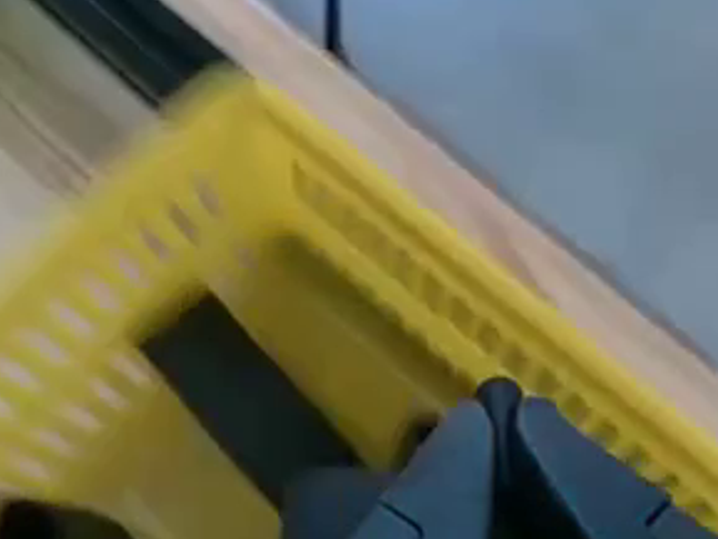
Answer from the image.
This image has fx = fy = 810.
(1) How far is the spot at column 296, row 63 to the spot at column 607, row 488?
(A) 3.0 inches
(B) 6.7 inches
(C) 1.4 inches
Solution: B
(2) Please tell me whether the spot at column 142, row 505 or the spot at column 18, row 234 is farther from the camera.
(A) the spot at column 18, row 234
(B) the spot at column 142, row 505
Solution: A
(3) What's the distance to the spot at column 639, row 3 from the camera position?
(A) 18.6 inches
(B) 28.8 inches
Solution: B
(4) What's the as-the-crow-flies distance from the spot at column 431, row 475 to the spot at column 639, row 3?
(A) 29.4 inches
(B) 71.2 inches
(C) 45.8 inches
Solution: A
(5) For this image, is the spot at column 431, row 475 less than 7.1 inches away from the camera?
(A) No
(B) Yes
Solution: B
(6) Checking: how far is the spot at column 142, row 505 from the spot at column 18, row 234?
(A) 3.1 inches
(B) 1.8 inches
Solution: A
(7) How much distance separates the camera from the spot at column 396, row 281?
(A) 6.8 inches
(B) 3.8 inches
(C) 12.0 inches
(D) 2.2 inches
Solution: A
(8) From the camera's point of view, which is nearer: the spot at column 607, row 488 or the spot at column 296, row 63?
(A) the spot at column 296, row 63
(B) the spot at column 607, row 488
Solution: B
